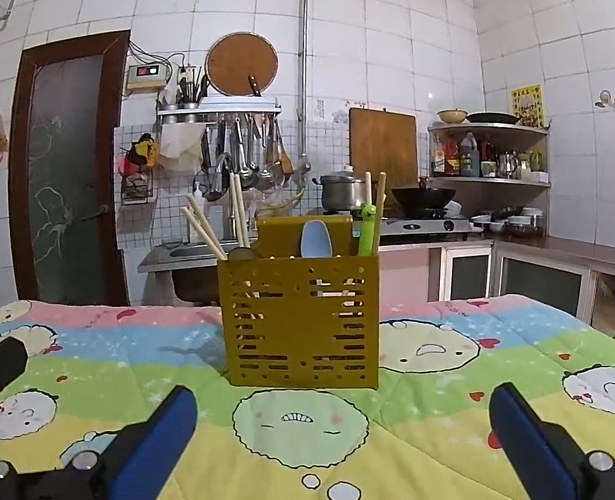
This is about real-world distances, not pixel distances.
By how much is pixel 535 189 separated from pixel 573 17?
1.16 meters

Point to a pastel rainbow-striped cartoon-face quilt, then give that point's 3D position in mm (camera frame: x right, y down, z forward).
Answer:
[456,457], at (103, 145, 203)

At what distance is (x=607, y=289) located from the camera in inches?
39.80

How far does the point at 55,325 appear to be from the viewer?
489 mm

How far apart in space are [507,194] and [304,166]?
1.31 metres

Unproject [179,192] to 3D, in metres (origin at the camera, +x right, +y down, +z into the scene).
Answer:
(-0.618, -0.281, 1.638)

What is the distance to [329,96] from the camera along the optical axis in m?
1.81

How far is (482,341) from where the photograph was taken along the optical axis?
39.0 cm

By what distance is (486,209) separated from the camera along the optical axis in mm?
2168

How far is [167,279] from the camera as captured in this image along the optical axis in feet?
3.98

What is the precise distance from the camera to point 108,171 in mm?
1516

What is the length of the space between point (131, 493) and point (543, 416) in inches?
11.56

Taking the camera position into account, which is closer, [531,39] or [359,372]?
[359,372]

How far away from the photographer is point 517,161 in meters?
1.74

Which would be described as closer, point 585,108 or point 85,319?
point 85,319

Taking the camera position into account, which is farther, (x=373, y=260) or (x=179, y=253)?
(x=179, y=253)

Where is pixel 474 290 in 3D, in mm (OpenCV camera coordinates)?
(792, 183, 1559)

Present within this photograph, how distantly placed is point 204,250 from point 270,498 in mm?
1309
